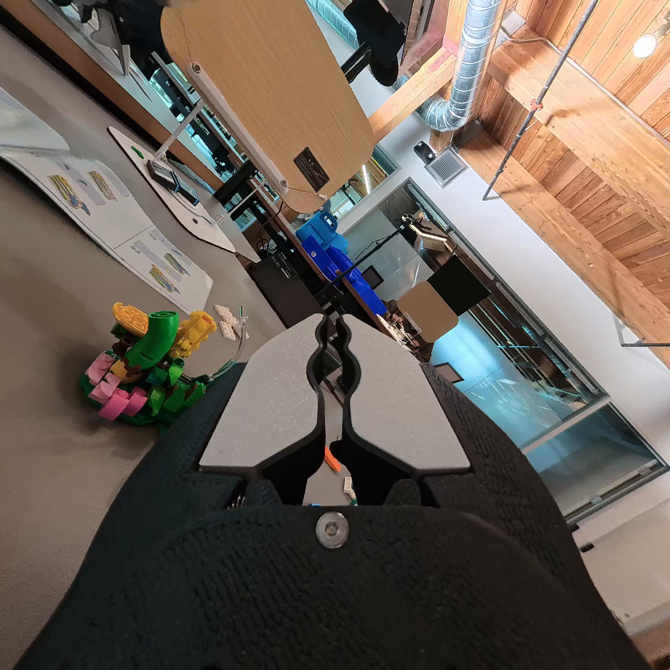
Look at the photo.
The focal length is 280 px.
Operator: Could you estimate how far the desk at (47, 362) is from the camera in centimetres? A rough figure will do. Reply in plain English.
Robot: About 15 centimeters.
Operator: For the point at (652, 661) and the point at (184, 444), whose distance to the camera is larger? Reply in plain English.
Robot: The point at (652, 661) is deeper.
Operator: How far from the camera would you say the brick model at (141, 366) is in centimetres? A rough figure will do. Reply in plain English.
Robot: 16 centimeters from the camera.
